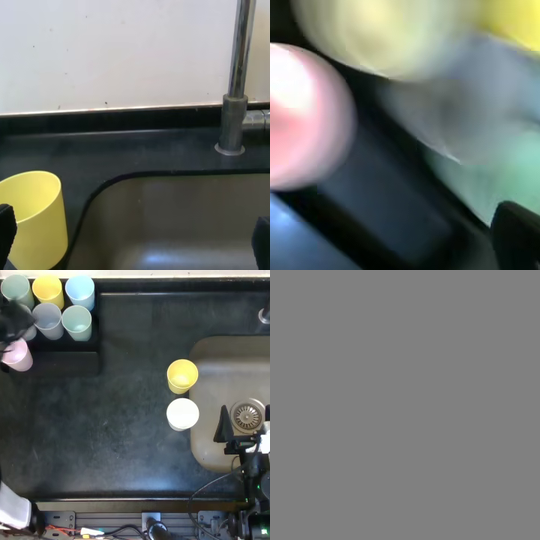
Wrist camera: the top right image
Along the viewing direction, how far away is point (x=329, y=175) (cm)? Answer: 24.5 cm, roughly.
Checking: how far is point (x=362, y=236) from my camera right now (cm)? Answer: Roughly 27.0 cm from the viewpoint.
From this vantage point, how far off is point (x=433, y=235) (cm)? Answer: Roughly 30.2 cm.
